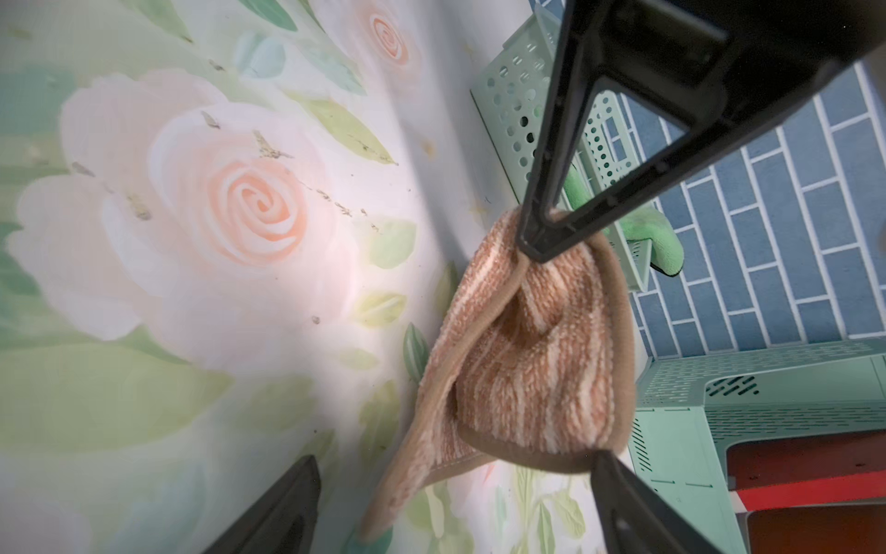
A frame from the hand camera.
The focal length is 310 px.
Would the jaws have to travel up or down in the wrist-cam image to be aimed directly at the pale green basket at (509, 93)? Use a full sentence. For pointing at the pale green basket at (509, 93), the required shift in the wrist image is up.
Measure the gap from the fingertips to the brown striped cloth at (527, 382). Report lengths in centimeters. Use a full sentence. The Euclidean distance from the gripper fingertips to the brown striped cloth at (527, 382) is 4.6cm.
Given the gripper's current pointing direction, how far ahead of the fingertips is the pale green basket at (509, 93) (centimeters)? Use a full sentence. The remaining forward travel before the fingers are even with the pale green basket at (509, 93) is 26.9cm.
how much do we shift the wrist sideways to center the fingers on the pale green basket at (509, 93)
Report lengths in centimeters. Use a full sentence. The left/right gap between the gripper fingers and the pale green basket at (509, 93) measures 5.6cm to the right.
